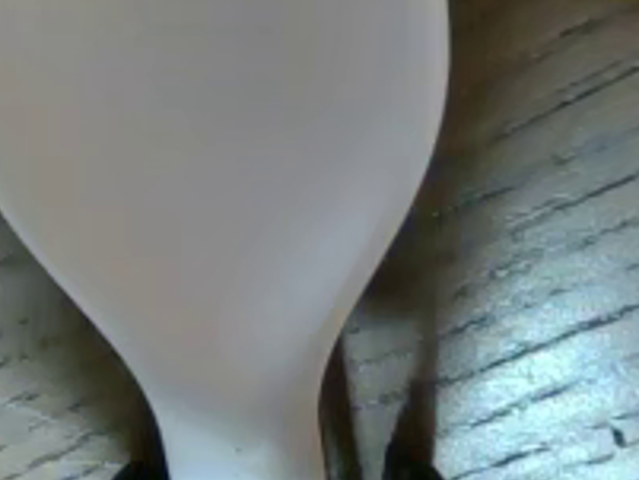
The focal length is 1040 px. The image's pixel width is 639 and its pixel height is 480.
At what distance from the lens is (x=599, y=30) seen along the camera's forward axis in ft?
0.236

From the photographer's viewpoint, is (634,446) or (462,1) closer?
(462,1)

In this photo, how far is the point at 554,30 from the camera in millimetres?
72

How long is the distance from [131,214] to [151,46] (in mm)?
13

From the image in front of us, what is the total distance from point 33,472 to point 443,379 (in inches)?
1.53

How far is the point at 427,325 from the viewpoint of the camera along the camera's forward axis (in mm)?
86

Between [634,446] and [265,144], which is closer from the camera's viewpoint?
[265,144]

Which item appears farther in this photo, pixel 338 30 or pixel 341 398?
pixel 341 398

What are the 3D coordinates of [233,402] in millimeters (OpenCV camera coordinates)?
(-7, 13, 83)

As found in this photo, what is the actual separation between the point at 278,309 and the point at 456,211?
0.051ft

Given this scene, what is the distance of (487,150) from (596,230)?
1.1 cm

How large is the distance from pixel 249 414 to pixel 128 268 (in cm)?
1.6

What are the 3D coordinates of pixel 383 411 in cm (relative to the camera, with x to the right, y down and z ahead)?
(0.5, 1.5, 9.2)

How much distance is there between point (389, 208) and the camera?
73 mm

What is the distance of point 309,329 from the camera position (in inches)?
3.11

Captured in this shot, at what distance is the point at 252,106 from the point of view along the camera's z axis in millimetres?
69

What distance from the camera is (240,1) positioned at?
66 millimetres

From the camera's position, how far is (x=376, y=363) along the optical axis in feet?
0.292

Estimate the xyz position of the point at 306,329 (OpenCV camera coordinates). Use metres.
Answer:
(-0.001, 0.007, 0.079)

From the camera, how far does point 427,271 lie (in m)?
0.084
